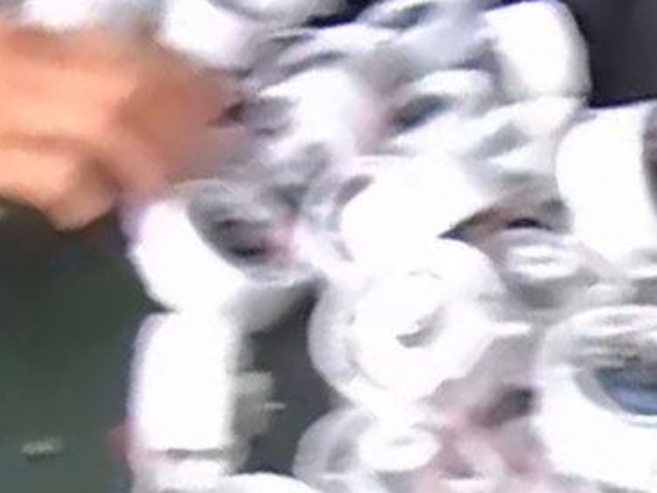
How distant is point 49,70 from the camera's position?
1.589 feet

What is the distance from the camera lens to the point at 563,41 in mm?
555

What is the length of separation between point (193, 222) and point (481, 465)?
13.1 cm

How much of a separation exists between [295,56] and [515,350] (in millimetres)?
210

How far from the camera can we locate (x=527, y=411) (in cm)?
41.9

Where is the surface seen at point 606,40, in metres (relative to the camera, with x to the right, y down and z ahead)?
(0.113, -0.084, 0.552)

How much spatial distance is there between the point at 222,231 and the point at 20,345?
11.2 cm

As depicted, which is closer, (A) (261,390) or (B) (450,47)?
(A) (261,390)

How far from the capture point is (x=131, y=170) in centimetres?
49.3

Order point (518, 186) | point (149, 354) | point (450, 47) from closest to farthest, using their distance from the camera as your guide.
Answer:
point (149, 354) < point (518, 186) < point (450, 47)

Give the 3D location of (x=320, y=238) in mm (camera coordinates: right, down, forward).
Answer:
(-3, -3, 493)

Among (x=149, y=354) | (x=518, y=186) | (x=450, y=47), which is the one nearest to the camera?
(x=149, y=354)

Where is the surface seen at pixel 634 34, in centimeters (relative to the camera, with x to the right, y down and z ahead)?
(12.3, -8.5, 54.0)

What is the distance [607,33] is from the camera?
549 millimetres

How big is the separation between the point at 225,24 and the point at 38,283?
142 mm

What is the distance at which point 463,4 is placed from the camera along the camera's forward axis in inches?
23.33

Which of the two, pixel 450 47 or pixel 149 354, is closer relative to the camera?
pixel 149 354

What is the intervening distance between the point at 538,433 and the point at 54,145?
191 millimetres

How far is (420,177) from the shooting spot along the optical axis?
17.26 inches

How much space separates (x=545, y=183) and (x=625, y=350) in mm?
80

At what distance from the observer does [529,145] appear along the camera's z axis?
46.9 cm

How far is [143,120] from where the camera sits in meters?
0.484
